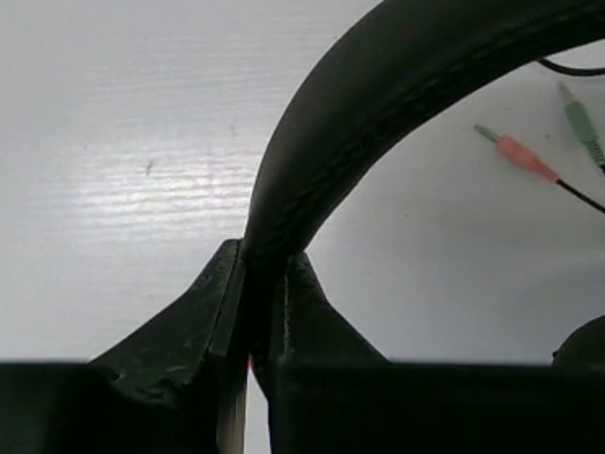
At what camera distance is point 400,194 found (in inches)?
12.87

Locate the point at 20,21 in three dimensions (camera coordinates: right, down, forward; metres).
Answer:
(-0.157, -0.114, 0.344)

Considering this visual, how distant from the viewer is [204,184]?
338mm

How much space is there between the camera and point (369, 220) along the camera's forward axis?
32.9cm

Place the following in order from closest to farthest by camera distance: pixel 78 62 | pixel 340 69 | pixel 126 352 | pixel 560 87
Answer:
pixel 126 352 < pixel 340 69 < pixel 560 87 < pixel 78 62

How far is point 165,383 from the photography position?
0.231 ft

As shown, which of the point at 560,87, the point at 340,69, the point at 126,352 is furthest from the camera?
the point at 560,87

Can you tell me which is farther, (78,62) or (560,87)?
(78,62)

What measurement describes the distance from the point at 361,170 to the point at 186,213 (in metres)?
0.244

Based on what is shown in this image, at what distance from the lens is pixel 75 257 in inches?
13.73

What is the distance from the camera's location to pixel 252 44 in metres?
0.331

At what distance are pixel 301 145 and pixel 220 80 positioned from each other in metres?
0.236

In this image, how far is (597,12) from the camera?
0.090 metres

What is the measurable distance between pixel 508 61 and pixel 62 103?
30.1 centimetres

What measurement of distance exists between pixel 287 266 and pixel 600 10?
0.223 feet

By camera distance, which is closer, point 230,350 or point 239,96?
point 230,350

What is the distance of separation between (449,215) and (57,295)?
8.47 inches

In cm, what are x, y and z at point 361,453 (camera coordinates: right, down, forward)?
(0.3, 1.1, 3.3)

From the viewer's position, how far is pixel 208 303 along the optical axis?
0.105 m

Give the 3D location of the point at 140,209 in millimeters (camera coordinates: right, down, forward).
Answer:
(-87, -10, 343)

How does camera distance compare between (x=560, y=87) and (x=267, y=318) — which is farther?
(x=560, y=87)

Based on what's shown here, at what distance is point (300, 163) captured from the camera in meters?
0.110

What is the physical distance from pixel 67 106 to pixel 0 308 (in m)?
0.119
